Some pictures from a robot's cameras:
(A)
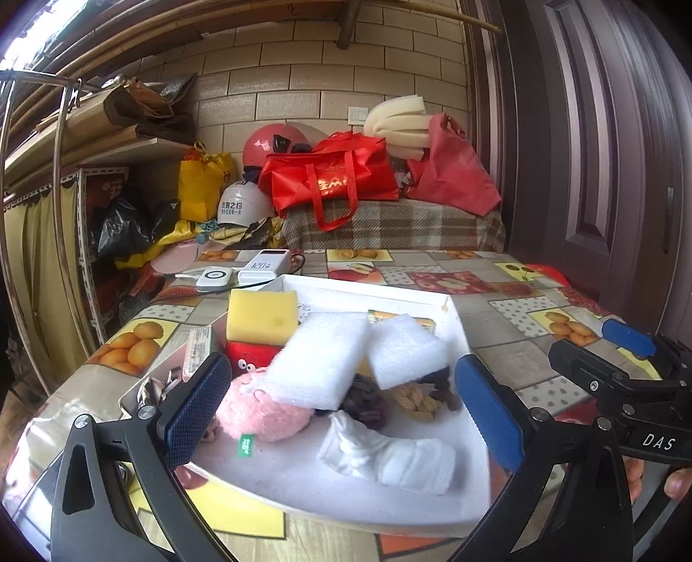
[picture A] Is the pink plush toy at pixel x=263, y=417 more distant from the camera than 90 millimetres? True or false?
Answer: True
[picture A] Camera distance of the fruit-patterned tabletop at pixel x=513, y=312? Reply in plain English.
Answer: The fruit-patterned tabletop at pixel x=513, y=312 is at a depth of 388 millimetres.
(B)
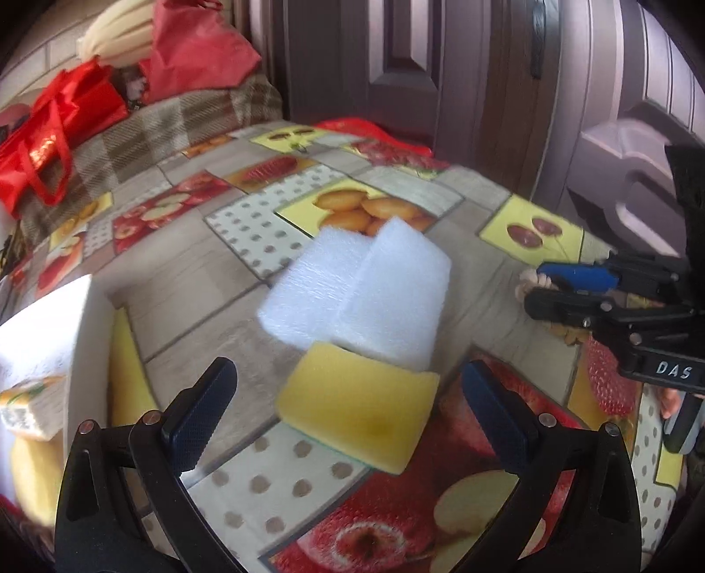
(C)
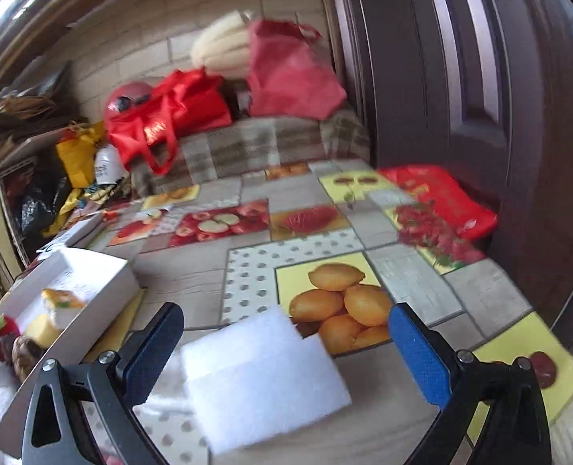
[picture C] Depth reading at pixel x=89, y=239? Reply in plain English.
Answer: The picture puts pixel x=89, y=239 at a depth of 409 millimetres.
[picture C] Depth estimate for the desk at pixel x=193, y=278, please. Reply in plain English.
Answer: Looking through the camera, the desk at pixel x=193, y=278 is about 268 millimetres away.
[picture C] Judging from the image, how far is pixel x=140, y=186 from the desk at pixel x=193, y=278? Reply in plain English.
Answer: The straight-line distance between pixel x=140, y=186 and the desk at pixel x=193, y=278 is 600 millimetres.
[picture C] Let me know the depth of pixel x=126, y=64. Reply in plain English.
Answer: The picture puts pixel x=126, y=64 at a depth of 731 millimetres.
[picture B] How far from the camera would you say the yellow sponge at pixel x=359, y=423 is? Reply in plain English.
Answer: The yellow sponge at pixel x=359, y=423 is at a depth of 93 millimetres.
